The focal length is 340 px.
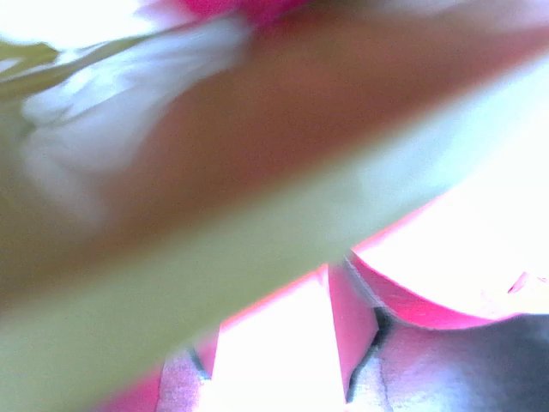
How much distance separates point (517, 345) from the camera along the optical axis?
0.125 ft

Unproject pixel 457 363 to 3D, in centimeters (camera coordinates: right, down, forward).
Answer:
(2.7, 2.3, 5.0)

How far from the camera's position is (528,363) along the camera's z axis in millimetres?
36

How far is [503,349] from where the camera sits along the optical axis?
0.040 meters

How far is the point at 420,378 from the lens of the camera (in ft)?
0.191

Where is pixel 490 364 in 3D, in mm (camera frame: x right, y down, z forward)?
(27, 20, 43)

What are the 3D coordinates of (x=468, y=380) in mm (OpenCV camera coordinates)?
(27, 25, 48)

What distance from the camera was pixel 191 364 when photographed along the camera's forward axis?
9.7cm

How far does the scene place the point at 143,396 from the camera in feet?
0.227

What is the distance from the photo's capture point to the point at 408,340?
0.199ft

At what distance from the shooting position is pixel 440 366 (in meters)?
0.053

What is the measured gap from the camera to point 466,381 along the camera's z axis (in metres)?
0.048
